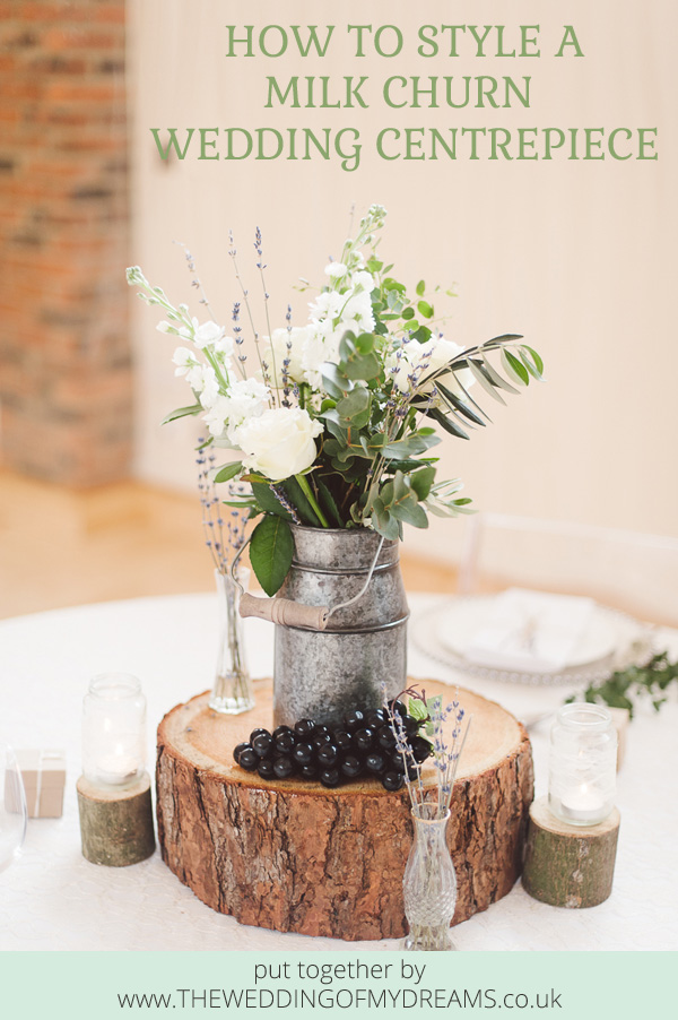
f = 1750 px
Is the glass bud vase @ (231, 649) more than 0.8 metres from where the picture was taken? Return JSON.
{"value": true}
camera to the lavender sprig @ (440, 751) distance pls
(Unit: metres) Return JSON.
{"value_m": 1.34}
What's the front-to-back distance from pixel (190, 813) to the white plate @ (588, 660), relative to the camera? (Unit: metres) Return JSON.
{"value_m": 0.40}
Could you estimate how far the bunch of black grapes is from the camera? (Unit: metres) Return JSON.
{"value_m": 1.36}
